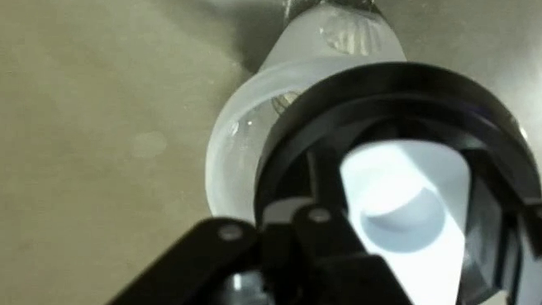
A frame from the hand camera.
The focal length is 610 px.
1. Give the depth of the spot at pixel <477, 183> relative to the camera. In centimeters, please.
15.4 centimeters
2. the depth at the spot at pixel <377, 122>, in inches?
6.7 inches
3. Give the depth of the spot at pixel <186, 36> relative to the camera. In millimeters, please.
340 millimeters
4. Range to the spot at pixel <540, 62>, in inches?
12.6 inches
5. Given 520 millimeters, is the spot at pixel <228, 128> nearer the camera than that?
yes
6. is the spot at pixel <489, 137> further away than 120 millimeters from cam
yes
